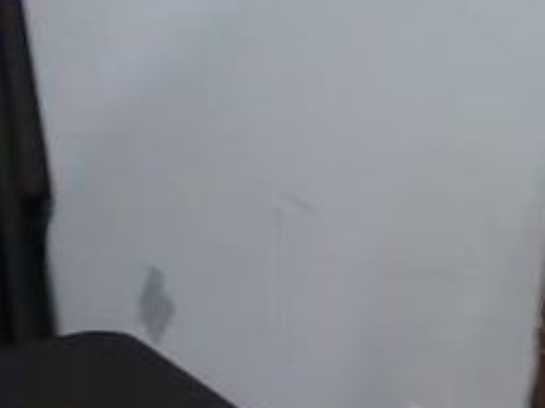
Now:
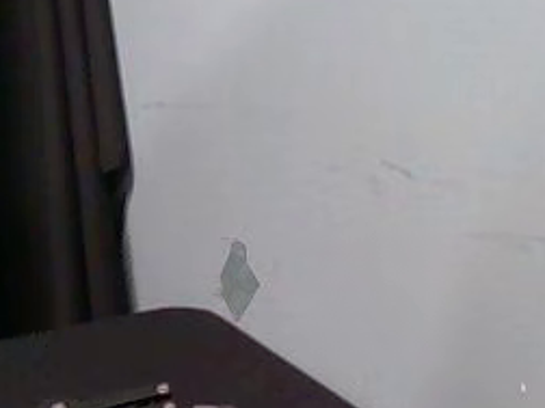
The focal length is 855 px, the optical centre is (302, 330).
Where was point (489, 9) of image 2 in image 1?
[377, 60]
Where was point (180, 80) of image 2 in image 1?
[98, 111]
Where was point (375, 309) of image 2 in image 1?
[282, 335]
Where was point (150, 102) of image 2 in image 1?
[69, 130]
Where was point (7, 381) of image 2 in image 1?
out of view
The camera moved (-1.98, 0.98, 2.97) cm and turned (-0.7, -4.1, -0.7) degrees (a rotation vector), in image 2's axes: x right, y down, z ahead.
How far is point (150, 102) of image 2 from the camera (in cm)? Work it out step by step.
Match in image 1: (69, 130)
Lens distortion: small
Without the rotation = (69, 130) rotated by (0.7, 4.1, 0.7) degrees = (135, 120)
Parallax in y = 120 − 102 = 18 px
Pixels from centre = 120 − 330 = -210 px
Depth = (focal length × move down − pixels from centre × move ahead) ÷ parallax = (855 × 0.98 − (-210) × 2.97) ÷ 18 = (837.9 − (-623.7)) ÷ 18 = 1461.6 ÷ 18 = 81.2 cm
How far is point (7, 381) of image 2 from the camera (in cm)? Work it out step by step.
Match in image 1: out of view, so can't triangulate
Estimated depth ≈ 65.7 cm
